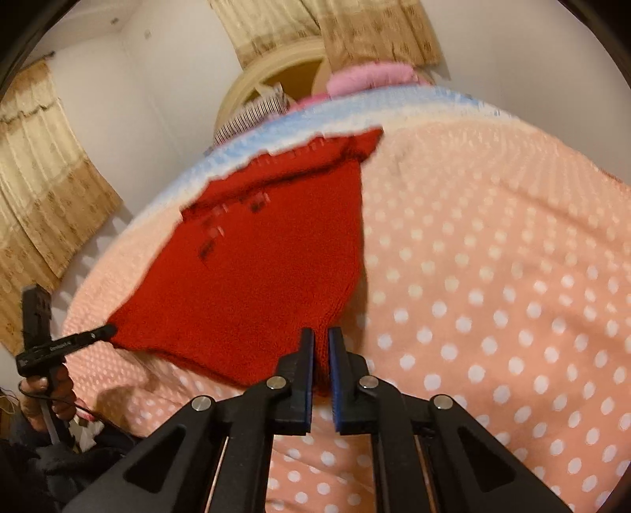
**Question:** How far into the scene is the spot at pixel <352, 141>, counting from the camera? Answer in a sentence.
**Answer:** It's roughly 36.1 centimetres from the lens.

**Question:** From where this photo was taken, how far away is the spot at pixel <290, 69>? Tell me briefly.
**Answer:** 137.9 centimetres or so.

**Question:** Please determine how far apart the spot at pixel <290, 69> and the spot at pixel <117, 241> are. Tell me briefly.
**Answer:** 169.3 centimetres

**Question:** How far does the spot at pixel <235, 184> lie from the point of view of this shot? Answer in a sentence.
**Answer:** That's 41.7 centimetres.

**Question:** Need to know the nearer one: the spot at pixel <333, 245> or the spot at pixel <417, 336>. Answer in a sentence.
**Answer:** It looks like the spot at pixel <417, 336> is nearer.

